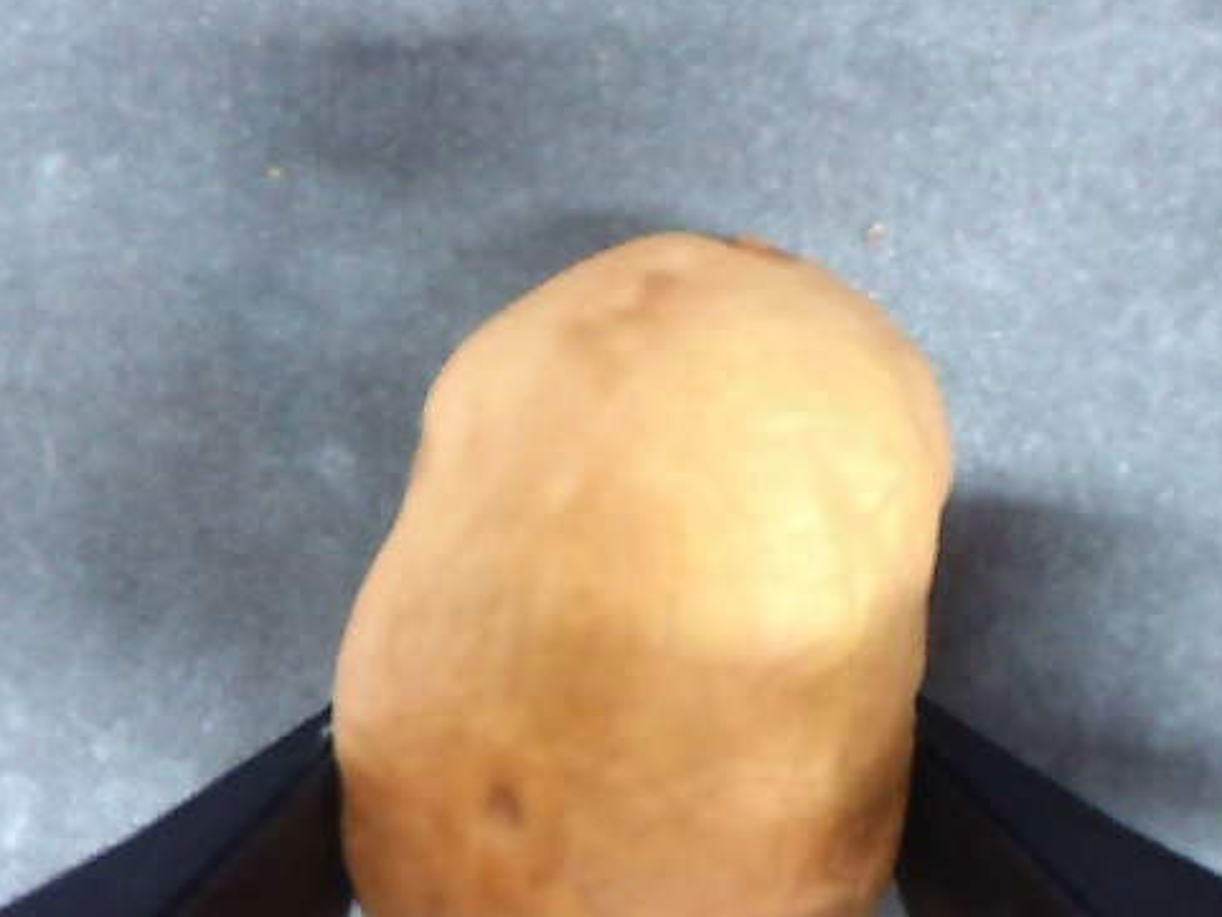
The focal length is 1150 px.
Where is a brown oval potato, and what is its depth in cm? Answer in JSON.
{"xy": [641, 674], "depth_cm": 9.2}
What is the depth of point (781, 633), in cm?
9.2
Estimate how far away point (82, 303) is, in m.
0.201
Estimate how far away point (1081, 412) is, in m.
0.139
